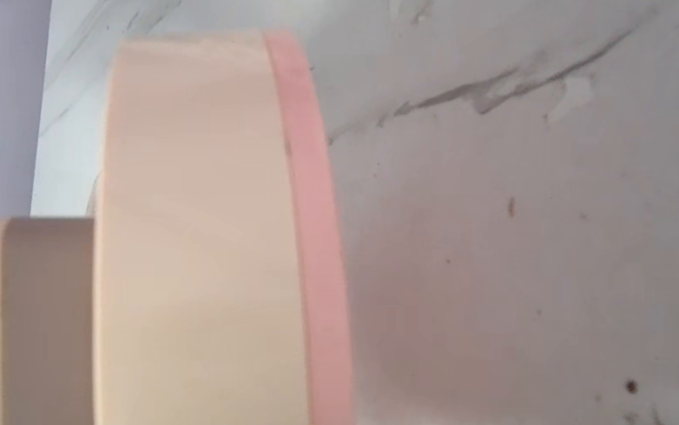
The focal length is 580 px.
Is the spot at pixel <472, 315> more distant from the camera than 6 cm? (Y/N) Y.
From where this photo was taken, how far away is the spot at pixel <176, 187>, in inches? Around 2.8 in.
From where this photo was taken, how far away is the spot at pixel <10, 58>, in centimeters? Around 44.9 cm.
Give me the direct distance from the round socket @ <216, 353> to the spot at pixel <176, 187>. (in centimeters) Around 2.0 cm.
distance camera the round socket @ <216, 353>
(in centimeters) Around 6.4 cm.
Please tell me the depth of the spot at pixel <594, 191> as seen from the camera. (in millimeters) Around 122 mm.
